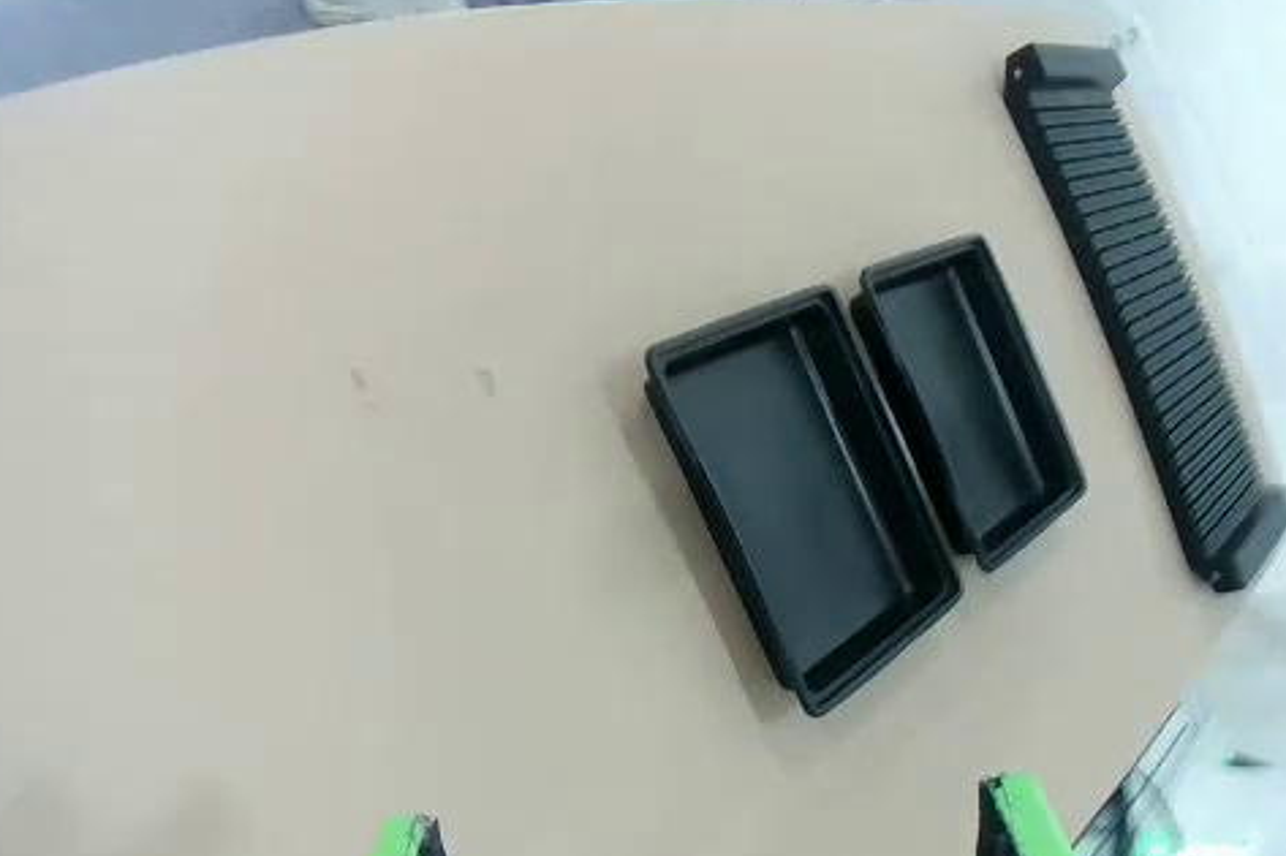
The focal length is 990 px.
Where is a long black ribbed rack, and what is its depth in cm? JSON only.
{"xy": [1058, 91], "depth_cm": 75.5}
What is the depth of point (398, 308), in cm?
39.5
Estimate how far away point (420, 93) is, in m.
0.418
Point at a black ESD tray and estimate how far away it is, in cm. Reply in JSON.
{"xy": [770, 411], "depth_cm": 51.2}
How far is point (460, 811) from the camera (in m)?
0.371
